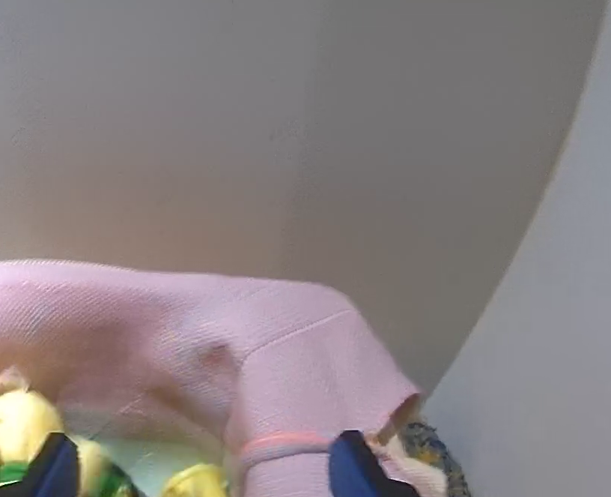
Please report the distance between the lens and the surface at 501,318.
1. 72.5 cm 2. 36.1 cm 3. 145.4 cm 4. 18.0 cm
2. 36.1 cm
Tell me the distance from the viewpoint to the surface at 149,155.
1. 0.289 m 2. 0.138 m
1. 0.289 m
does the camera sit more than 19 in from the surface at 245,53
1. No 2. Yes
1. No
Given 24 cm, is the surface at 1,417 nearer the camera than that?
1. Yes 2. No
1. Yes
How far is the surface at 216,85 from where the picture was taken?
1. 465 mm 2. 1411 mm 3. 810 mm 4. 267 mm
4. 267 mm
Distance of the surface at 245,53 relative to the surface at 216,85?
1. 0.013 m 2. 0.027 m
2. 0.027 m
